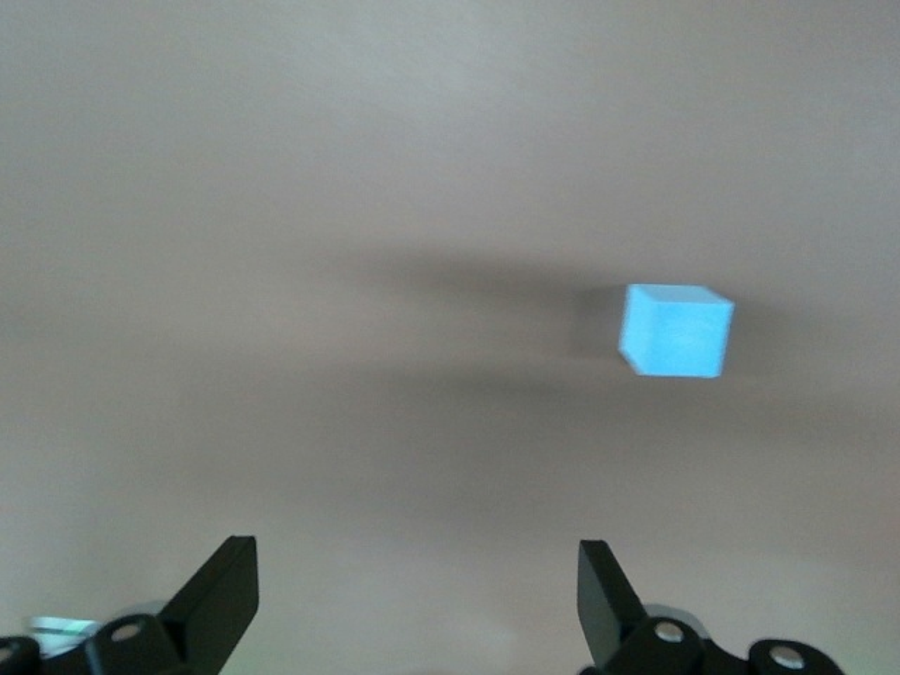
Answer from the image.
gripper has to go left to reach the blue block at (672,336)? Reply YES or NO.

NO.

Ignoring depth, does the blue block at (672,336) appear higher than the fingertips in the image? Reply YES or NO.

YES.

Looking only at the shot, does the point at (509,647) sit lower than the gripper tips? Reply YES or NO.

YES.

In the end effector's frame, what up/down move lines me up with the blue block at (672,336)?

Up by 1.9 in.

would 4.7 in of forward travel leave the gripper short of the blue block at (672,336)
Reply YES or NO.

YES.

